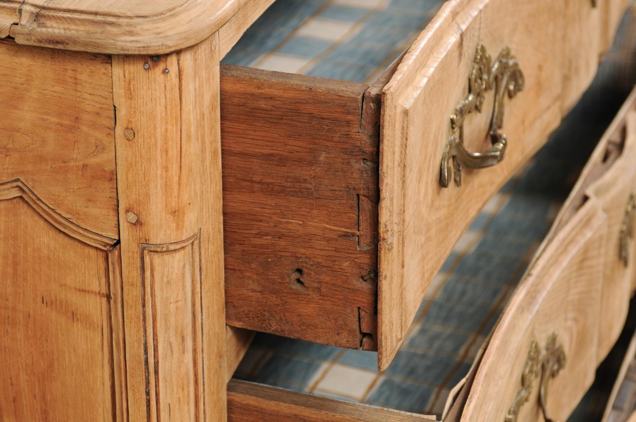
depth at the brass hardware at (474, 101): 80.1 cm
